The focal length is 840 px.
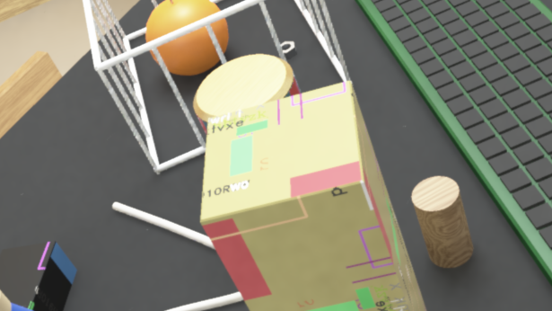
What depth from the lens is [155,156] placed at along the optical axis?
0.735 meters

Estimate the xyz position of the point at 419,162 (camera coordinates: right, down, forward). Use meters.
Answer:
(0.109, 0.005, 0.634)

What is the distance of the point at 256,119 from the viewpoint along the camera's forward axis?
40.9 cm

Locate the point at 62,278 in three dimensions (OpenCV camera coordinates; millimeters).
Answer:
(-163, 94, 646)

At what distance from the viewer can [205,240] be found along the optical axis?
637 millimetres

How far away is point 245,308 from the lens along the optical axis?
583mm

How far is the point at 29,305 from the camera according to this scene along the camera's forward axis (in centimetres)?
60.1

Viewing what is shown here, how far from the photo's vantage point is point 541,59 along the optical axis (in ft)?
2.128

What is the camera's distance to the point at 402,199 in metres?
0.611

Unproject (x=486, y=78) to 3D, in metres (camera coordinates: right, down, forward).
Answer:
(0.165, -0.060, 0.653)

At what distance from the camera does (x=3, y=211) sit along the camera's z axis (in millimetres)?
758

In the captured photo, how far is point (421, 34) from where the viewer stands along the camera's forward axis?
727mm
